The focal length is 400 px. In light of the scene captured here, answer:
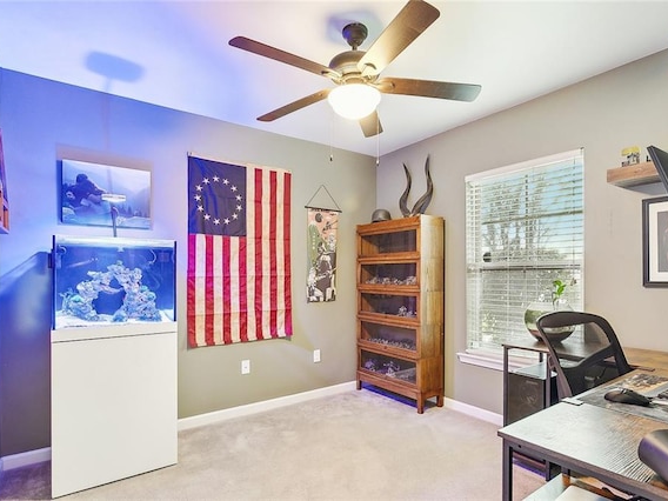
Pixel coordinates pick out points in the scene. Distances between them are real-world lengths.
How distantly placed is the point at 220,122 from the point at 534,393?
3179mm

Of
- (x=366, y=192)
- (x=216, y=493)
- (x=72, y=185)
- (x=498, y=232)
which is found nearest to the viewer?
(x=216, y=493)

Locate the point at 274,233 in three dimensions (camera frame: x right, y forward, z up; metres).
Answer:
(-0.56, 3.75, 0.16)

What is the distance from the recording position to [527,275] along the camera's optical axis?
3.12 metres

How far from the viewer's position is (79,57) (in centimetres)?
247

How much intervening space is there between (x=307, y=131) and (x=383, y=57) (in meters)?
1.98

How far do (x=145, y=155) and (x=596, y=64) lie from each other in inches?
128

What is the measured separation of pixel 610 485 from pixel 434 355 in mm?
2854

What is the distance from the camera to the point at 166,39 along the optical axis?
2.25 metres

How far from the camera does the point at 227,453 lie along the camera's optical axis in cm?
278

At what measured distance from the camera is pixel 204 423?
10.8ft

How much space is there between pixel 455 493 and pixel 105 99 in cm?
353

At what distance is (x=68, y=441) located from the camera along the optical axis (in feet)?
7.64

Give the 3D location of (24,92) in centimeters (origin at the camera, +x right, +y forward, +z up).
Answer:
(-207, 270, 106)

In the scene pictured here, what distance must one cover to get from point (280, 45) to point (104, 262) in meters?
1.77

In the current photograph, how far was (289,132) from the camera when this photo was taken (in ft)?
12.4

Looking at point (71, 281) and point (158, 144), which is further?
point (158, 144)

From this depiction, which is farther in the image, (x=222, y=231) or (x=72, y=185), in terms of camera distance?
(x=222, y=231)

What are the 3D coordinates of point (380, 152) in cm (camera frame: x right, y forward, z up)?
(51, 437, 108)

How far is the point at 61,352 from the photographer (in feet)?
7.61

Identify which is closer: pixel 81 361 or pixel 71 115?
pixel 81 361

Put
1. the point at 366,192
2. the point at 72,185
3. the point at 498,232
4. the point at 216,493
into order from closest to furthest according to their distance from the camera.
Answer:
the point at 216,493, the point at 72,185, the point at 498,232, the point at 366,192

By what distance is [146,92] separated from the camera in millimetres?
2944
